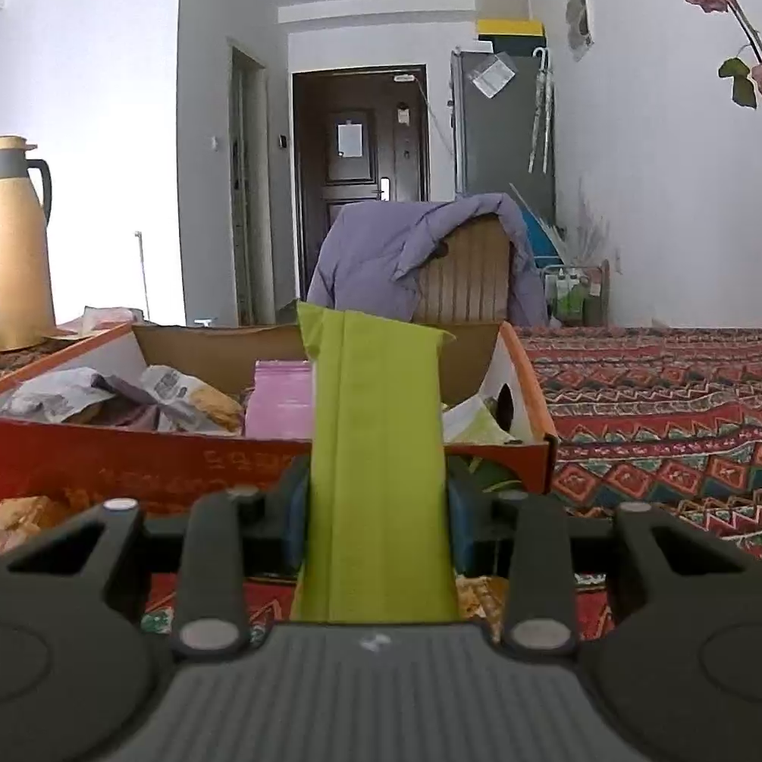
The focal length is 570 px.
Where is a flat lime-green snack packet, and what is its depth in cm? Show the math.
Location: (371, 456)
Opposite edges: (309, 463), (445, 467)
Size in the image = sqrt((445 - 309)^2 + (467 - 463)^2) = 136 px
Physical size ≈ 2.9 cm
Depth = focal length * physical size / size in the image = 570 * 2.9 / 136 = 12.2 cm
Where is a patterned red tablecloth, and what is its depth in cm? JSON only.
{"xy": [755, 471], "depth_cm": 30.1}
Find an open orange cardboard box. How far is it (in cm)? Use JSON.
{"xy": [255, 456], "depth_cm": 23.1}
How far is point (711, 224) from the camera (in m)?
1.123
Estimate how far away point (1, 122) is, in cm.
273.2
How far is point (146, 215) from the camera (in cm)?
279.4
